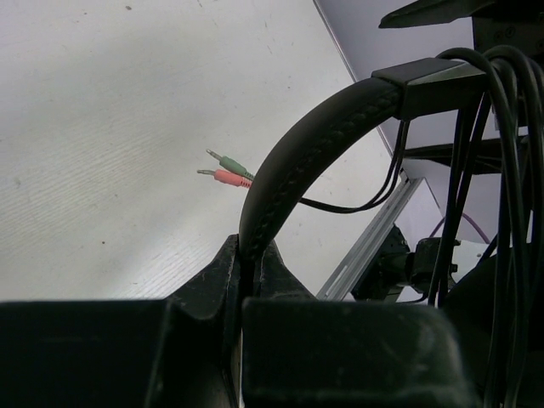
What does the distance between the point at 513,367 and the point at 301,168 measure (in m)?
0.115

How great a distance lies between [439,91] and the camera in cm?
9.8

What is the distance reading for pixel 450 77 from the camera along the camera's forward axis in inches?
3.81

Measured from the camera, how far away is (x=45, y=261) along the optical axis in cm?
31.8

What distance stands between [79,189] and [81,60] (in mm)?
146

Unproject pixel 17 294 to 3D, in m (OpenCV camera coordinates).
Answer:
(-0.226, 0.080, 0.300)

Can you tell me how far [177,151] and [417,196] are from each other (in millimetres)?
593

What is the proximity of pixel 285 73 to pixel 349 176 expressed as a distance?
8.74 inches

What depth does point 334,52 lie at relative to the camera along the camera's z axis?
2.195 ft

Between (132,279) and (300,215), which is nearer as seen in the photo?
(132,279)

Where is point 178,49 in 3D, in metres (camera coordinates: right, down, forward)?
(-0.118, -0.211, 0.445)

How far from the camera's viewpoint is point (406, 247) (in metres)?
0.697

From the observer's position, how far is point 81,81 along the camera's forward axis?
36.2cm

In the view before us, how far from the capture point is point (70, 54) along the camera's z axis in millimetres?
360

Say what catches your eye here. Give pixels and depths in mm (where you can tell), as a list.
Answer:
- wound cord [501, 170]
- padded headband [297, 161]: 102 mm

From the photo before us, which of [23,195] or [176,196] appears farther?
[176,196]

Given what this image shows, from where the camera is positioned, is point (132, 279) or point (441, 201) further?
point (441, 201)

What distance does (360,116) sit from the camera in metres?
0.098
